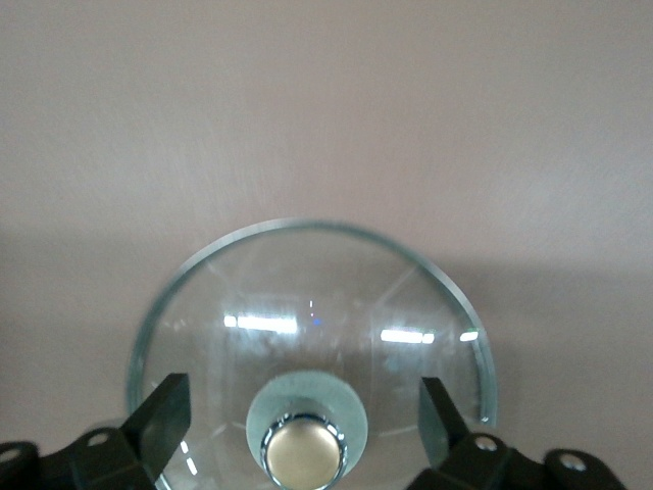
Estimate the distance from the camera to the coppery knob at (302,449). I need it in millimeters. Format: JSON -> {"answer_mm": 195}
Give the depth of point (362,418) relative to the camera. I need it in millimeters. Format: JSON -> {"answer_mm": 223}
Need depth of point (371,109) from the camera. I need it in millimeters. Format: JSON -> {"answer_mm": 252}
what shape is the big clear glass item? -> It's round.
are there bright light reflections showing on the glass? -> Yes, several bright reflections show on the glass.
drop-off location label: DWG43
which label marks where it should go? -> DWG43
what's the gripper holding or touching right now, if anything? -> nothing visibly gripped
